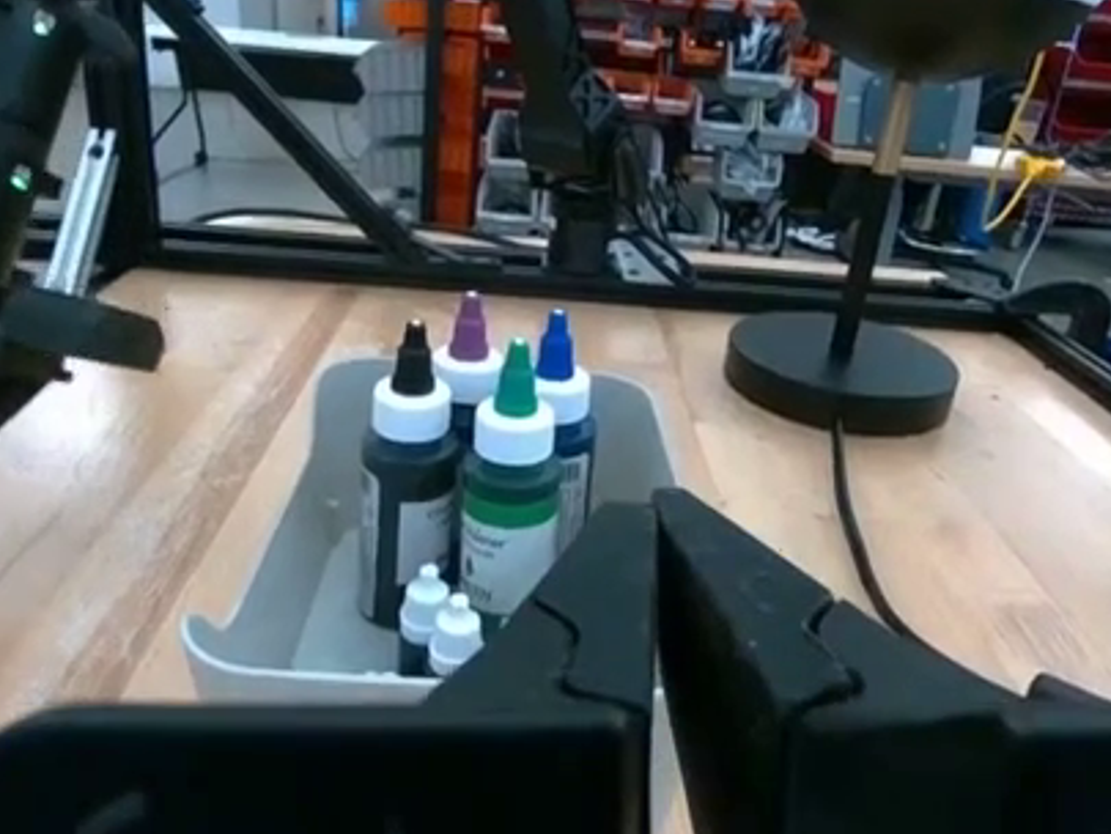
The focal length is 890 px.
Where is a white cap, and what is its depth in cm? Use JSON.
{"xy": [429, 593], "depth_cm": 30.0}
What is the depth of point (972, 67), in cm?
49.5
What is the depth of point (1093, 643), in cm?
37.7
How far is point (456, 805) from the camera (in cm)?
3.5
